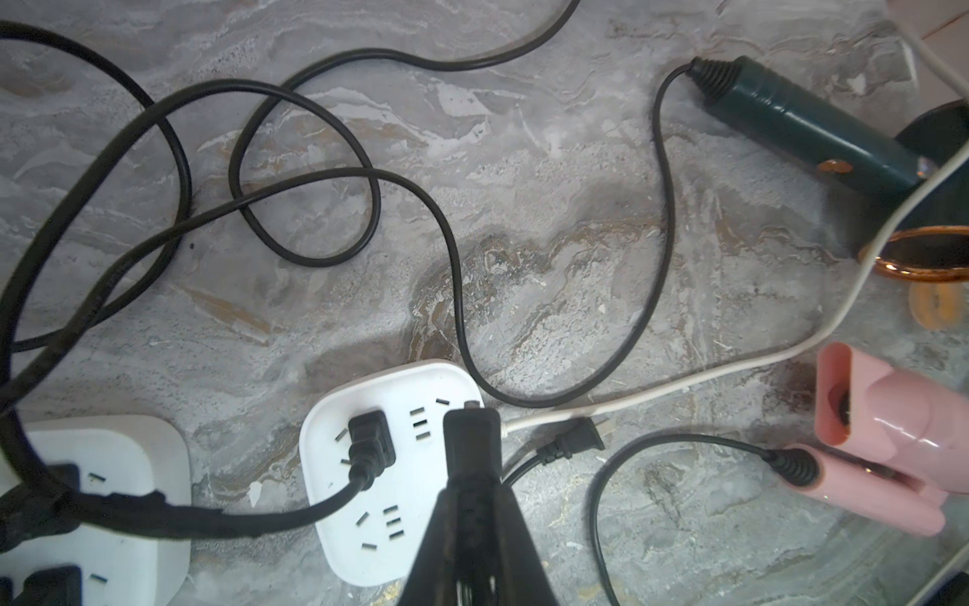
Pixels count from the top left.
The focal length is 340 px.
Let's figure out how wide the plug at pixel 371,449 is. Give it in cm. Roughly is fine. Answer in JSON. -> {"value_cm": 2}
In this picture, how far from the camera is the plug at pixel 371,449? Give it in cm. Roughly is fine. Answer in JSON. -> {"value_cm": 16}
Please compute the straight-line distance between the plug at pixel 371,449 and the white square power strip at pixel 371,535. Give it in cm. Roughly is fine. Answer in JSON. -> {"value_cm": 5}
